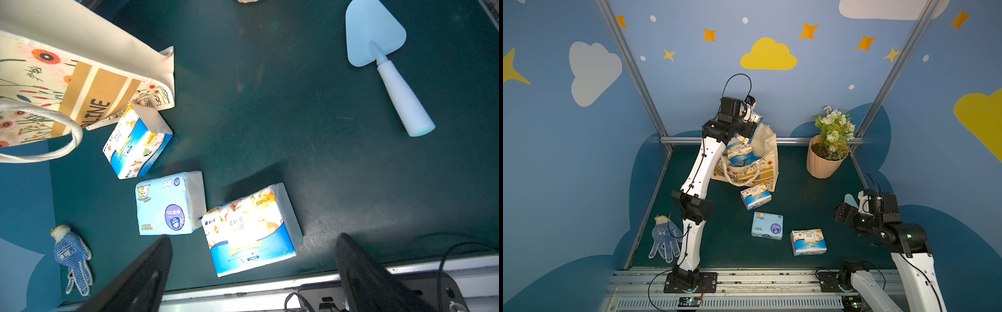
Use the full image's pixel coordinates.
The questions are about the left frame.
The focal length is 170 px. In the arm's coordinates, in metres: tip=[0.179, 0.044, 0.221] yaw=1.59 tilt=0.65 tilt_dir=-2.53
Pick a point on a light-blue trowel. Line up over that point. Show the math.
Light-blue trowel: pixel (378, 46)
Spot straight below the gripper: (301, 188)
Error right in the image ≈ 0.113 m
Error up in the image ≈ 0.199 m
Image right, in the arm's axes = (cos(yaw), sin(yaw)) = (cos(1.59), sin(1.59)) = (-0.019, 1.000)
Image up, in the arm's axes = (-sin(yaw), cos(yaw)) = (-1.000, -0.019)
Move = error right × image right + error up × image up = 0.113 × (-0.019, 1.000) + 0.199 × (-1.000, -0.019) = (-0.201, 0.109) m
Target = tip + move = (0.179, 0.044) + (-0.201, 0.109) = (-0.022, 0.153) m
Distance to move = √((-0.201)² + 0.109²) = 0.229 m
Lined up before the move (within 0.02 m)? 0.229 ≥ 0.02, so no
